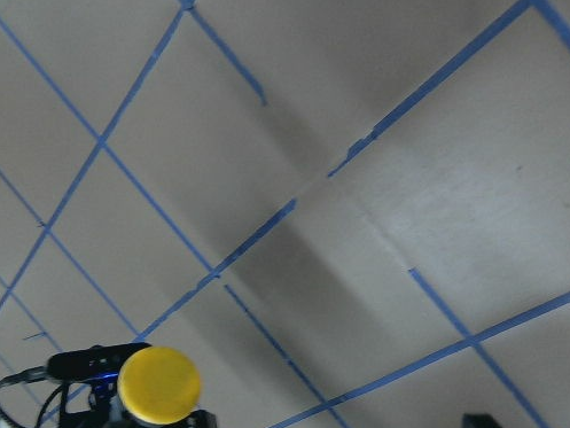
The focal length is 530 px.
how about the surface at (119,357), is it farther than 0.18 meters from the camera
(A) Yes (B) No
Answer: (A)
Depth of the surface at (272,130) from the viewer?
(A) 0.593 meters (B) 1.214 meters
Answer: (A)
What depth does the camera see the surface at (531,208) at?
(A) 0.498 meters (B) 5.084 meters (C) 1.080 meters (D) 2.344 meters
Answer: (A)
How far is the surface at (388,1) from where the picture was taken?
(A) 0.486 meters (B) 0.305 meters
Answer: (A)
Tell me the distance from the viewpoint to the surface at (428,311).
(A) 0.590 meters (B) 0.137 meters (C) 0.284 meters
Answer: (A)
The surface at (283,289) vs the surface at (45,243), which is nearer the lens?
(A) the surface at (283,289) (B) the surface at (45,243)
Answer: (A)
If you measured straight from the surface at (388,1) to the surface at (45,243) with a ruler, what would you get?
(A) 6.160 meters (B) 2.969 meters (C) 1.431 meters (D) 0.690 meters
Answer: (D)
